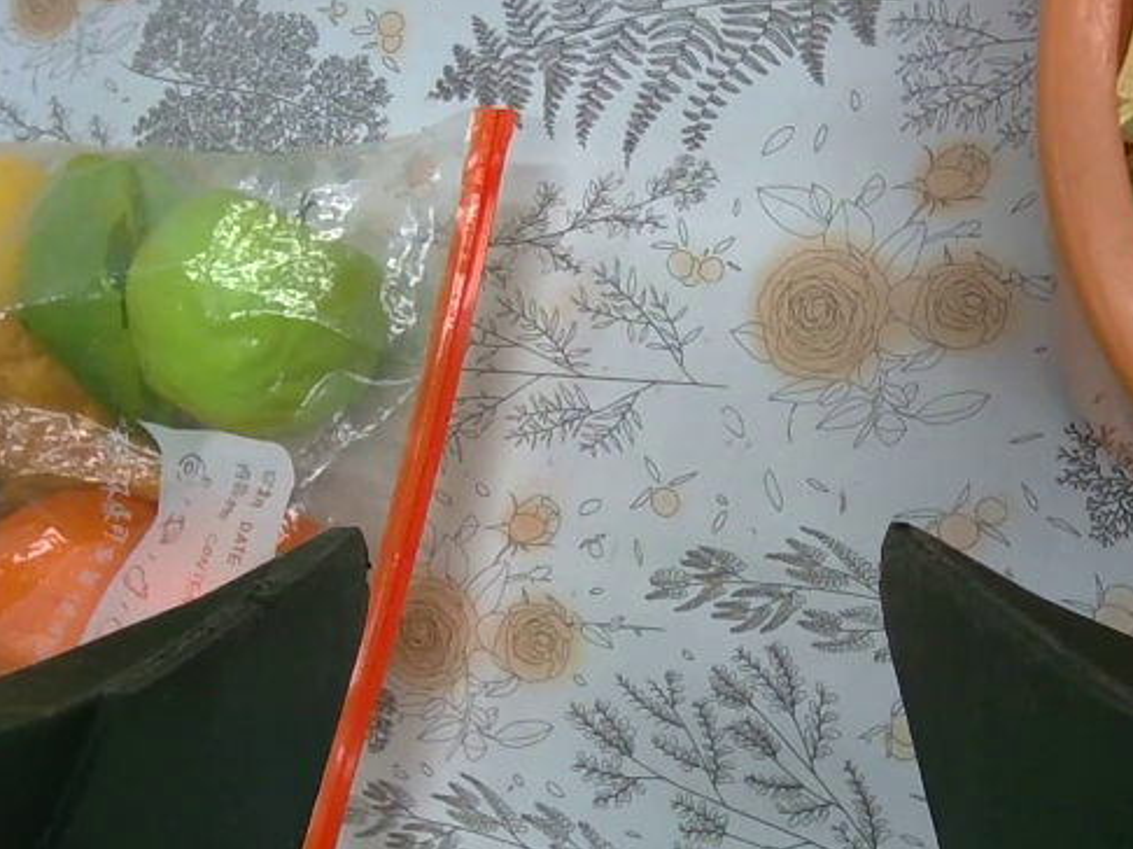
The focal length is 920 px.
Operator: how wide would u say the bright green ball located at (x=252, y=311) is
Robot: 76 millimeters
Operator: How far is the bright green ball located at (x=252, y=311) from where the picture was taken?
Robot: 263 millimeters
